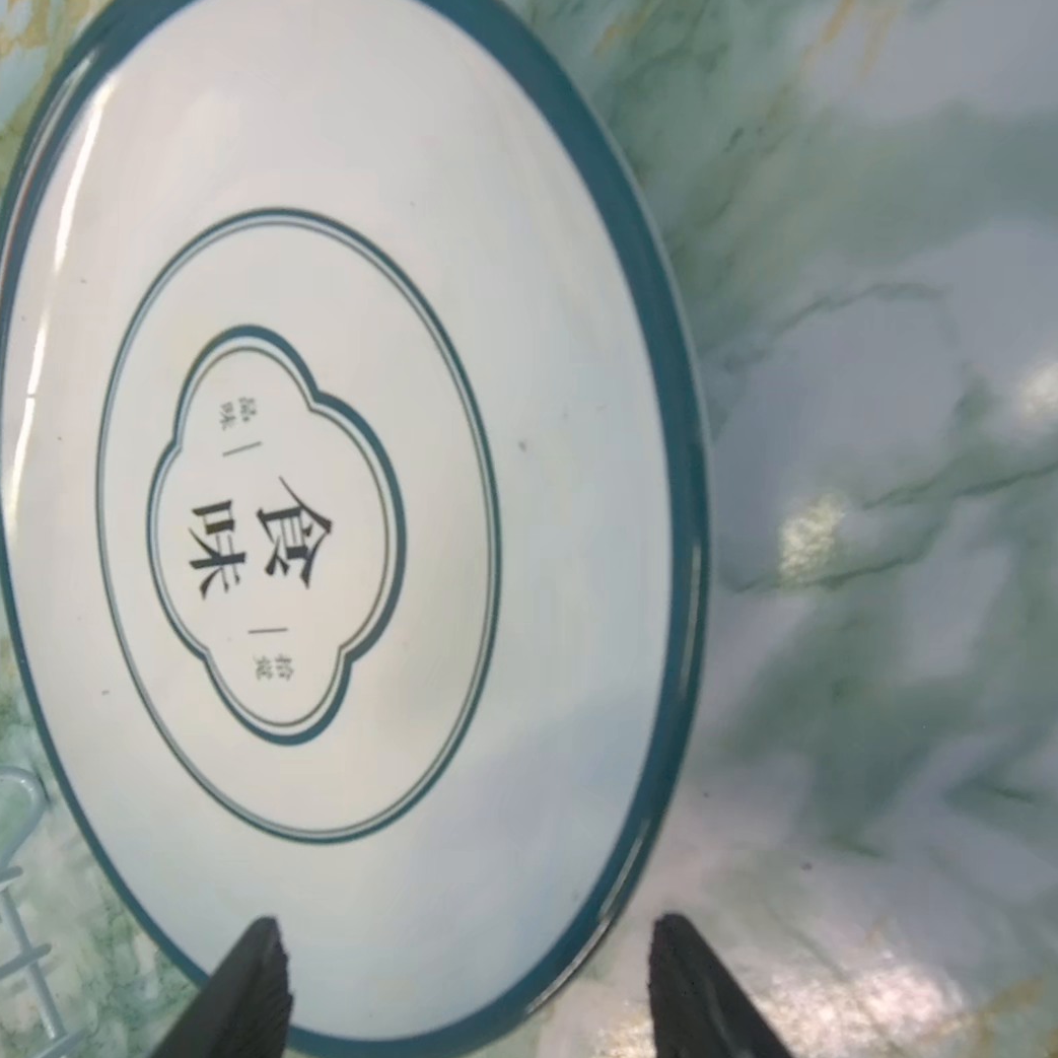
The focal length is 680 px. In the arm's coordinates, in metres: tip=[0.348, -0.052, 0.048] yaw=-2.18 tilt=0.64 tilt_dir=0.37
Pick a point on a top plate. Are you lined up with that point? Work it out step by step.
Top plate: pixel (345, 415)
Going straight down, the gripper lands at: (546, 848)
Offset right in the picture ≈ -0.042 m
Offset up in the picture ≈ 0.072 m
Picture right, in the arm's axes = (cos(yaw), sin(yaw)) = (cos(-2.18), sin(-2.18)) = (-0.572, -0.820)
Picture up, in the arm's axes = (-sin(yaw), cos(yaw)) = (0.820, -0.572)
Move = offset right × picture right + offset up × picture up = -0.042 × (-0.572, -0.820) + 0.072 × (0.820, -0.572) = (0.083, -0.007) m
Target = tip + move = (0.348, -0.052) + (0.083, -0.007) = (0.431, -0.059) m
Length of the move = √(0.083² + (-0.007)²) = 0.083 m
Lined up (within 0.02 m)? 0.083 ≥ 0.02, so no
